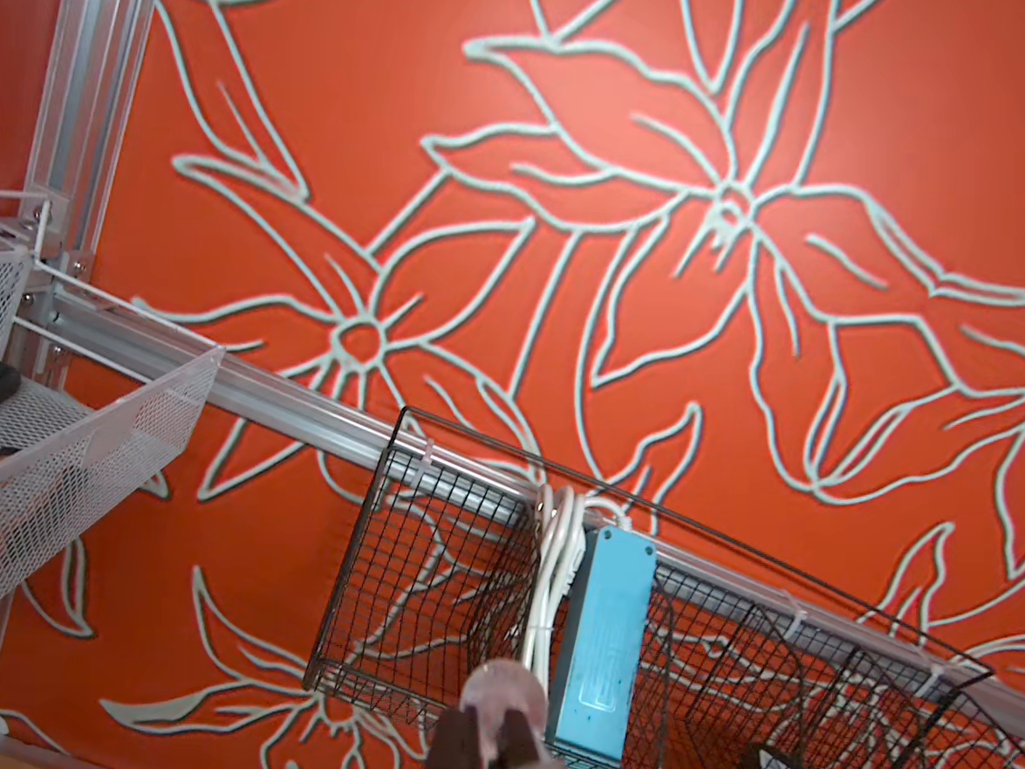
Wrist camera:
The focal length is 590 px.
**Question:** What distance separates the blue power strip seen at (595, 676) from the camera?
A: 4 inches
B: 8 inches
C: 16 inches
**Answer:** C

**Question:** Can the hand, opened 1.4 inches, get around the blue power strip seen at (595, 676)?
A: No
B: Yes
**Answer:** A

